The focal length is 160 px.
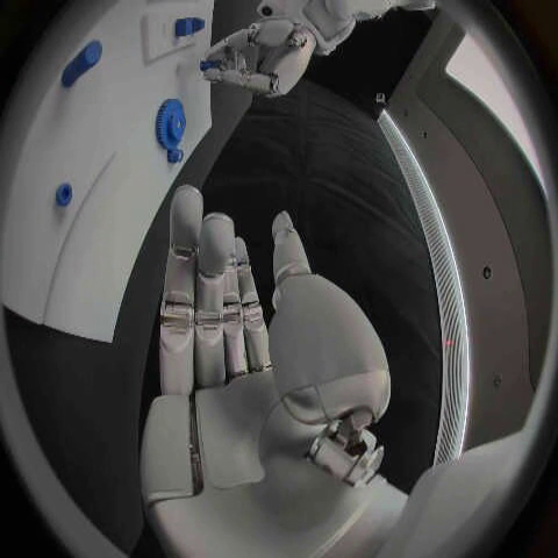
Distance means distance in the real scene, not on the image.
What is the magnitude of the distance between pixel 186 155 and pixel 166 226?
11.1cm

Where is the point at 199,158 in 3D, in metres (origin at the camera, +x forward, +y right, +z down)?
(0.286, -0.168, -0.214)

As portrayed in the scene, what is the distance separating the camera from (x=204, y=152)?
0.976 ft

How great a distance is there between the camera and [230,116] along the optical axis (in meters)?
0.375

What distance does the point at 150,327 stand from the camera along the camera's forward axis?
0.764 ft

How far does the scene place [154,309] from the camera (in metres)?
0.241

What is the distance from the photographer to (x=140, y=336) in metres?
0.201

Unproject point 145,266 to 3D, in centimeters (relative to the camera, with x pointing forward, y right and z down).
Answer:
(19.8, -20.5, -1.5)

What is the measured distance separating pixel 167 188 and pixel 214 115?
210 millimetres

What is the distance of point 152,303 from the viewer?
0.234 m

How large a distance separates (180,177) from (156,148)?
9.8 centimetres

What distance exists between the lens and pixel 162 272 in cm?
25.1

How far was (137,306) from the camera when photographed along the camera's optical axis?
19.1cm

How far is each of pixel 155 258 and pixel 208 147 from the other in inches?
9.86

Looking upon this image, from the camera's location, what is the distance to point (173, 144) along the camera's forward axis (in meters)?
0.164

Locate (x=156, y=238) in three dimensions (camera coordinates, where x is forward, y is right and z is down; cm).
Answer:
(21.3, -19.7, -5.3)
